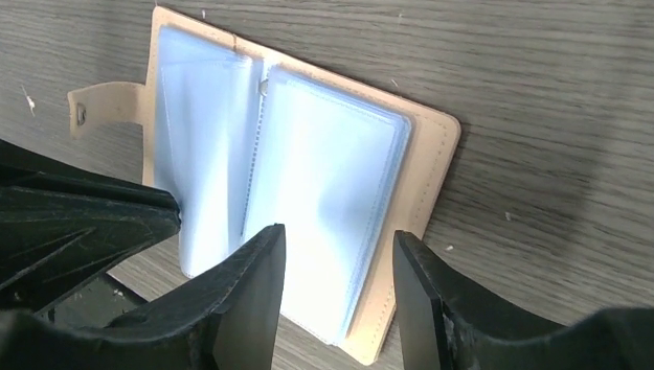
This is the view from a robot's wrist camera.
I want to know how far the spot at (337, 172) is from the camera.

16.6 cm

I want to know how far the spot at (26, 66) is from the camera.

31.5 cm

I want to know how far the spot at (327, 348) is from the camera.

19.9 cm

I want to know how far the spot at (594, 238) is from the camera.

12.5 cm

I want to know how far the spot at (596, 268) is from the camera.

12.6 cm

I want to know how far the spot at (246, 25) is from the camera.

18.7 cm

